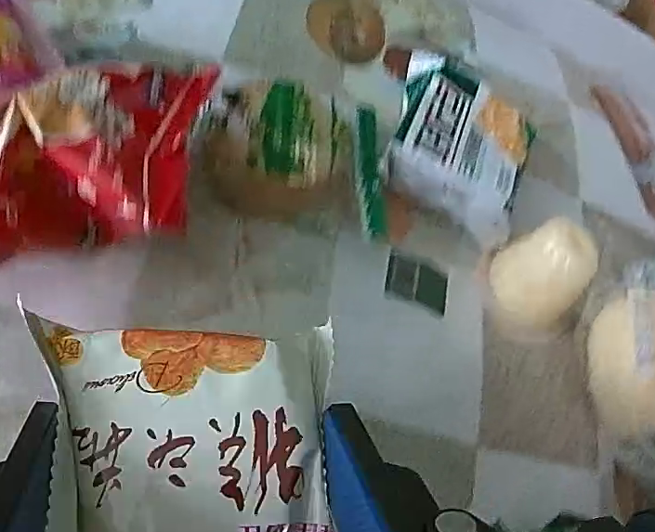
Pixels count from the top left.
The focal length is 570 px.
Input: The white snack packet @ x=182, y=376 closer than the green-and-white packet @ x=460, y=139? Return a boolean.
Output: true
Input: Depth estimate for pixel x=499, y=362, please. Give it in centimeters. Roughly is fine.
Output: Along the camera's viewing axis, pixel x=499, y=362 is 20 centimeters out.
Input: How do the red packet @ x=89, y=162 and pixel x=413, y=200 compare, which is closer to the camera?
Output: Between the red packet @ x=89, y=162 and pixel x=413, y=200, the one that comes first in depth is the red packet @ x=89, y=162.
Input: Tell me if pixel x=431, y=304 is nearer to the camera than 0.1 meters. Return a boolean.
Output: false
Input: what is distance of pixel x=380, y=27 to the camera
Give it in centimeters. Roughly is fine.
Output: Measured from the camera, pixel x=380, y=27 is 27 centimeters away.
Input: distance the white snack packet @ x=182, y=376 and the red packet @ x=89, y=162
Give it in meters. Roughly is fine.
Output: distance from the white snack packet @ x=182, y=376 to the red packet @ x=89, y=162 is roughly 0.06 meters
